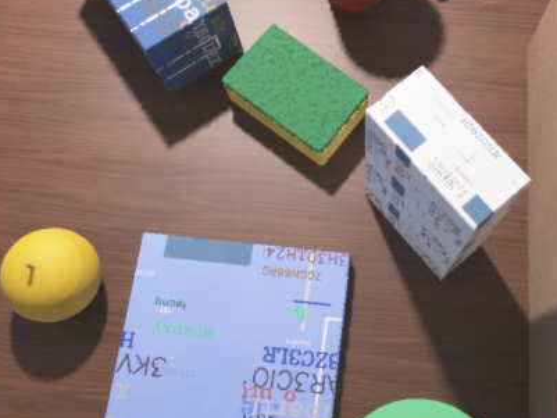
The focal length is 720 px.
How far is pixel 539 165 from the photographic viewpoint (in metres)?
0.491

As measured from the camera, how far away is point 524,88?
1.790 feet

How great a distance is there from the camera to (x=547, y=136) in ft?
1.540

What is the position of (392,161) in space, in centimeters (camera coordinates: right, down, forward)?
(6.4, -2.7, 40.3)

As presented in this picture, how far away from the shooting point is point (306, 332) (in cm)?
50.4

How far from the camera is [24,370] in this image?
1.762 ft

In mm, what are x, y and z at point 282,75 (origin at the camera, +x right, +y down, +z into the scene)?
(3, -98, 532)

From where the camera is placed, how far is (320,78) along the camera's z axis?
0.529m

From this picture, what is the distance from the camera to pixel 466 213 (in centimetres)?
35.7

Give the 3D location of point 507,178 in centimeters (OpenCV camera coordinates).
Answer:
(11.8, -1.5, 35.9)

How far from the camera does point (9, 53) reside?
60.1 centimetres

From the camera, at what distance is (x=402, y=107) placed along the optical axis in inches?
14.77
